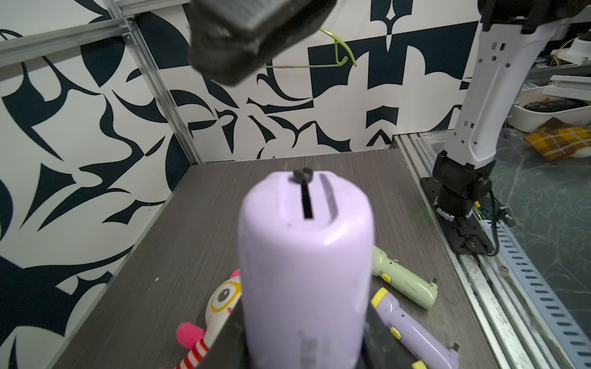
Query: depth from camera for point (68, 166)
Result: 45.6 cm.
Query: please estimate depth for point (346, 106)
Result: 68.5 cm.
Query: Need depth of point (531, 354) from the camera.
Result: 31.1 cm.
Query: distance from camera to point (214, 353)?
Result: 6.3 cm.
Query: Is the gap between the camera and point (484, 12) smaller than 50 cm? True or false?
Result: True.
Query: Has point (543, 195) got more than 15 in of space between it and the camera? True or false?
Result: True.
